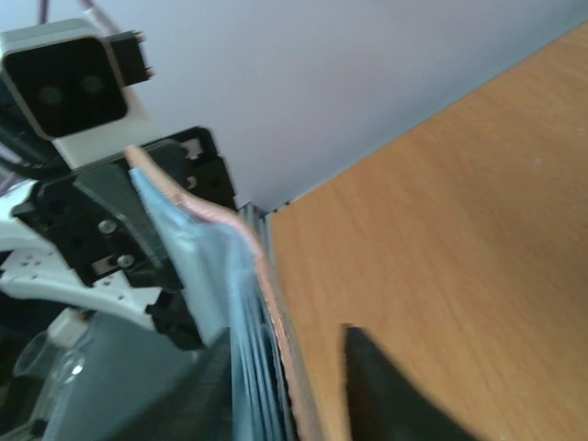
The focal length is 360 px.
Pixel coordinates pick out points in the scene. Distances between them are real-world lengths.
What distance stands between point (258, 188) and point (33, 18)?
442mm

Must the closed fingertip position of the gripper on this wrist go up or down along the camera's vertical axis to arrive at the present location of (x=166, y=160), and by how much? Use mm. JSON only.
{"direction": "up", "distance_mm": 62}

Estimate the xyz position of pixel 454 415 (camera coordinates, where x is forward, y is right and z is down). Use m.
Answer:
(0.328, 0.150, 0.182)

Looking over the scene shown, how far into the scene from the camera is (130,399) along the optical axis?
1.971 ft

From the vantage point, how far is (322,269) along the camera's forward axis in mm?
537

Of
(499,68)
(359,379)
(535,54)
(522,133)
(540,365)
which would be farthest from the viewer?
(499,68)

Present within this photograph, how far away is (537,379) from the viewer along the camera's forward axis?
30.9cm

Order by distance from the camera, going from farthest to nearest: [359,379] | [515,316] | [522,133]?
[522,133], [515,316], [359,379]

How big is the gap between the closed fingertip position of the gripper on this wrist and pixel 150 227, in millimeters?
83

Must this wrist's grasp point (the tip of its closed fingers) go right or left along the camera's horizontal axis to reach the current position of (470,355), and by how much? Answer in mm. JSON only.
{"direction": "right", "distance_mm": 175}

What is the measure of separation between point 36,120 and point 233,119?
506 millimetres

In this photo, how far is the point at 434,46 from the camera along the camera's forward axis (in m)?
0.601

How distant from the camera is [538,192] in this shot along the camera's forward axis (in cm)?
41.3

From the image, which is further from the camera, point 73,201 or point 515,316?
point 515,316

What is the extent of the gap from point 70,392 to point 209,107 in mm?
628

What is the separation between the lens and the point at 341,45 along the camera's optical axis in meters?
0.585

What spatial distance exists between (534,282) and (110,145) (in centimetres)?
39.1

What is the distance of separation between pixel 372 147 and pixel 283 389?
67.8 centimetres

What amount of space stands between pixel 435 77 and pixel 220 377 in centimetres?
68.7

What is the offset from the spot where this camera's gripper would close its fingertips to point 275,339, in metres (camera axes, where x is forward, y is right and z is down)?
(-0.018, -0.004, -0.008)

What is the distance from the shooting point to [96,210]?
170 millimetres

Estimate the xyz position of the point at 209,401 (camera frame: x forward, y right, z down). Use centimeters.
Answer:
(5.8, -1.3, 3.0)

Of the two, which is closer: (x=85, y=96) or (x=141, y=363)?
(x=85, y=96)

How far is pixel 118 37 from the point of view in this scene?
16.6cm

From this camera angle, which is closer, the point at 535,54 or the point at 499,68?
the point at 535,54

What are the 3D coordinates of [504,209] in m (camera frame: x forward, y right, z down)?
(0.424, 0.253, -0.009)

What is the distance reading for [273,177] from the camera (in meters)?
0.732
